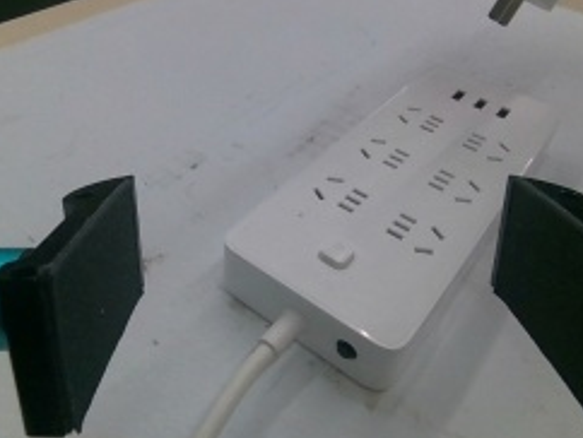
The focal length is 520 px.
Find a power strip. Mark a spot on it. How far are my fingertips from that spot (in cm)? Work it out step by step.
Where the fingertips would meet: pixel (320, 234), depth: about 11.2 cm
Power strip: pixel (352, 249), depth: about 21.4 cm
Forward = object depth - fingertip depth = 21.4 - 11.2 = 10.2 cm
Right of the fingertips: about 2.3 cm
Down from the fingertips: about 1.2 cm
Total distance = sqrt(forward^2 + right^2 + down^2) = sqrt(10.2^2 + 2.3^2 + 1.2^2) = 10.5 cm
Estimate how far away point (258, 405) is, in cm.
19.7
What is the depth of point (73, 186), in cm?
28.5
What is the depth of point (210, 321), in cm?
22.4
